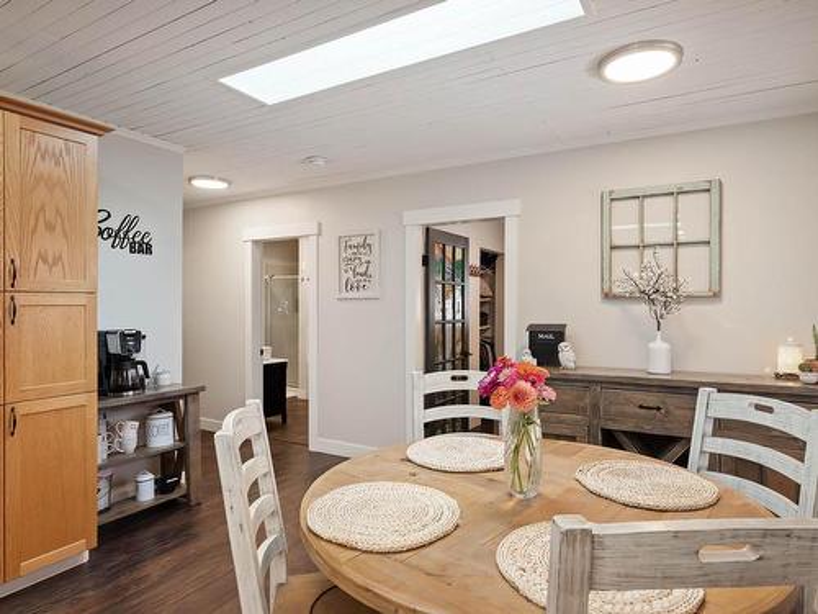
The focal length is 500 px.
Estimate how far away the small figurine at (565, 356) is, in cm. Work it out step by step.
Edges: (564, 341), (569, 369)
True span ≈ 18.4 cm
Span in pixels = √((569 − 564)² + (369 − 341)²) = 28 px
Depth = focal length × true span ÷ span in pixels = 500 × 18.4 ÷ 28 = 328.6 cm
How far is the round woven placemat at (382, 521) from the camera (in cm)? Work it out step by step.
Edges: (305, 516), (460, 516)
True span ≈ 40.1 cm
Span in pixels = 460 − 305 = 155 px
Depth = focal length × true span ÷ span in pixels = 500 × 40.1 ÷ 155 = 129.4 cm
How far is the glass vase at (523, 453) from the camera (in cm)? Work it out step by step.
Edges: (523, 411), (523, 498)
True span ≈ 25.6 cm
Span in pixels = 498 − 411 = 87 px
Depth = focal length × true span ÷ span in pixels = 500 × 25.6 ÷ 87 = 147.1 cm
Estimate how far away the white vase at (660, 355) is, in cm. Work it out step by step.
Edges: (660, 331), (659, 374)
True span ≈ 25.7 cm
Span in pixels = √((660 − 659)² + (374 − 331)²) = 43 px
Depth = focal length × true span ÷ span in pixels = 500 × 25.7 ÷ 43 = 298.8 cm
